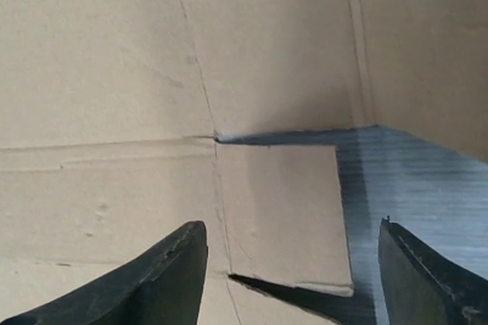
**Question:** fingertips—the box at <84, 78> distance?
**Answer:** 0.114 m, roughly.

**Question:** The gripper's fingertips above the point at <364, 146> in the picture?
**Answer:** No.

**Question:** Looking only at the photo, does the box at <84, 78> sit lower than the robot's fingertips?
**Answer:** No.

